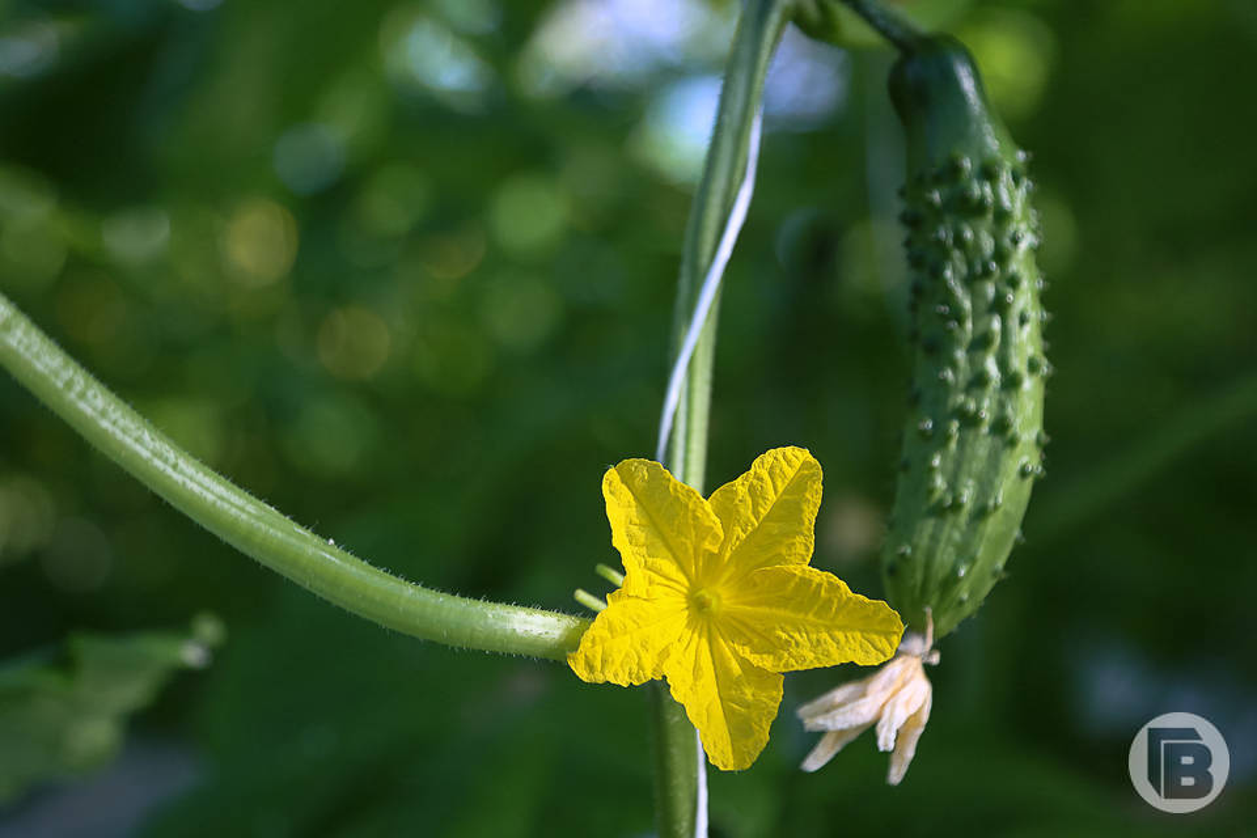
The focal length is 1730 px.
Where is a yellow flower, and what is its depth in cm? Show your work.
Pixel: (727, 597)
Edges: (633, 461), (779, 702)
Apparent span = sqrt((779 - 633)^2 + (702 - 461)^2) = 282 px
Real span ≈ 4.1 cm
Distance from the camera = focal length * real span / apparent span = 1730 * 4.1 / 282 = 25.2 cm
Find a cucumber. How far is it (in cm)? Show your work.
Pixel: (961, 345)
Edges: (946, 633), (961, 46)
Apparent span = sqrt((961 - 946)^2 + (633 - 46)^2) = 587 px
Real span ≈ 10.3 cm
Distance from the camera = focal length * real span / apparent span = 1730 * 10.3 / 587 = 30.4 cm
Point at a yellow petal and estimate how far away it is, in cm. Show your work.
Pixel: (805, 621)
Edges: (722, 609), (902, 633)
Apparent span = sqrt((902 - 722)^2 + (633 - 609)^2) = 182 px
Real span ≈ 2.7 cm
Distance from the camera = focal length * real span / apparent span = 1730 * 2.7 / 182 = 25.7 cm
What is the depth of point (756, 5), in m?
0.305
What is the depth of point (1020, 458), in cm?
30.0
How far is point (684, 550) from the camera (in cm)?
25.4
